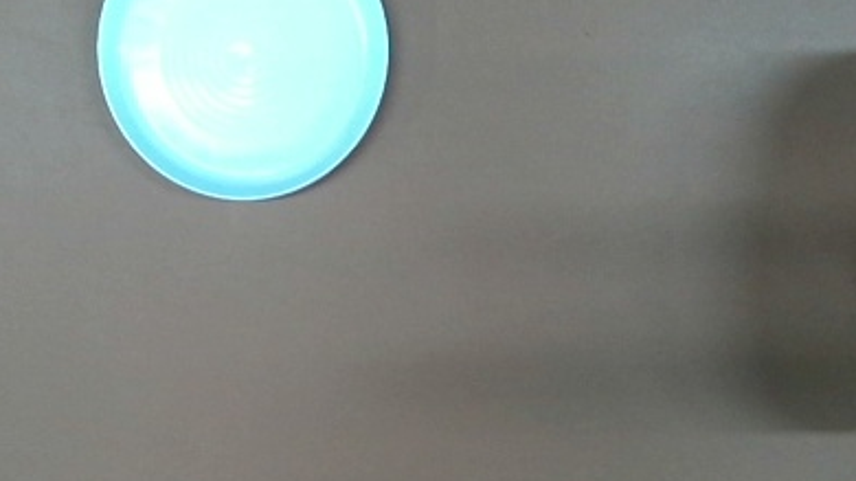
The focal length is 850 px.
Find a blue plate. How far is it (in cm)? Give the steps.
Location: (242, 23)
Opposite edges: (97, 49), (387, 49)
Apparent size = 387 - 97 = 290 px
True size ≈ 18.6 cm
Distance from the camera = focal length · true size / apparent size = 850 · 18.6 / 290 = 54.5 cm
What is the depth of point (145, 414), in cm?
60.5
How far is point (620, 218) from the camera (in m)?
0.571
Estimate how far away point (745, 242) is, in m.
0.572
